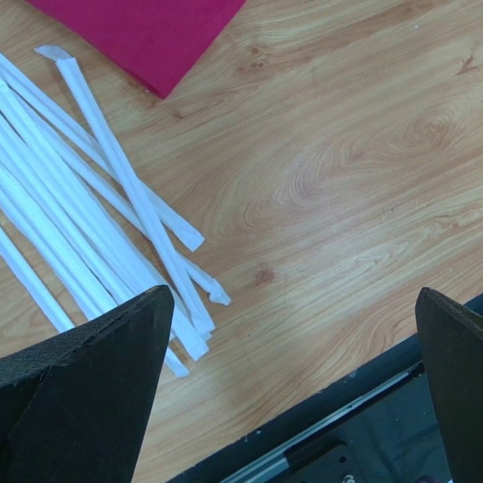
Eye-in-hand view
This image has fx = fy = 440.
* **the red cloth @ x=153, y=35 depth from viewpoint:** 29.9 cm
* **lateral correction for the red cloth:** Left
